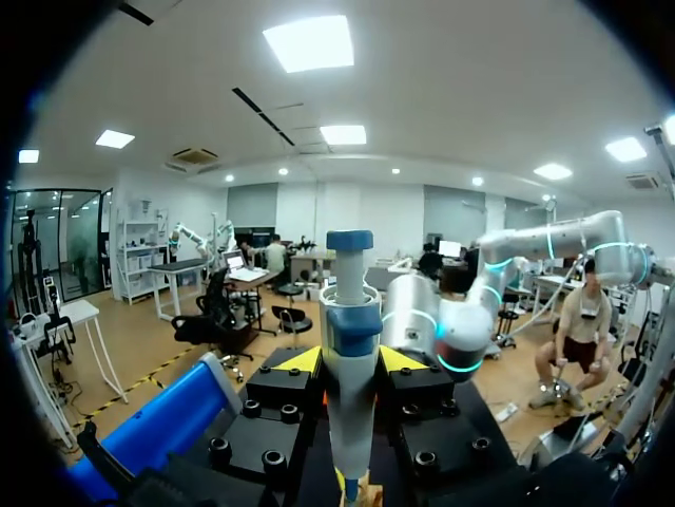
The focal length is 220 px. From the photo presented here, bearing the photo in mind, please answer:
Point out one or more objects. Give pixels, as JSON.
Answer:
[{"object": "blue-and-white pipette", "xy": [349, 317]}]

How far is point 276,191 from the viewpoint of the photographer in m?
5.263

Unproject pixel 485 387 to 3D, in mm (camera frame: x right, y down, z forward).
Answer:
(1196, 1071, 1468)

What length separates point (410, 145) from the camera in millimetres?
3078

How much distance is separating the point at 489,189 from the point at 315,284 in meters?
4.719

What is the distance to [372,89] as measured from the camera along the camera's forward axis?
1.681 meters

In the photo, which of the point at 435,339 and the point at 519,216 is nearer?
the point at 435,339

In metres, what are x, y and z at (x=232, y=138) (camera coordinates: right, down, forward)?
(-1.732, -1.873, 2.640)

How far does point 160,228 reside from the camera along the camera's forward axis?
11.151 feet

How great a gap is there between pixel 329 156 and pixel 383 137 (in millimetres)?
1095

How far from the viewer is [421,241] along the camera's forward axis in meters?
5.154

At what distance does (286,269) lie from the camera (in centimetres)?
450.2

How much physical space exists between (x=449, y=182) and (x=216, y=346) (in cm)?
532.7

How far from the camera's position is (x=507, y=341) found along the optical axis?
7.187ft

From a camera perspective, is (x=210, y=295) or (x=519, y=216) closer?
(x=210, y=295)

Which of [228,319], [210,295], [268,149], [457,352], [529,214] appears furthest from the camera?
[529,214]

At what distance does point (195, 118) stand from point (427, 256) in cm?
442.9

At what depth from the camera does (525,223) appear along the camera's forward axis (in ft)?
15.929
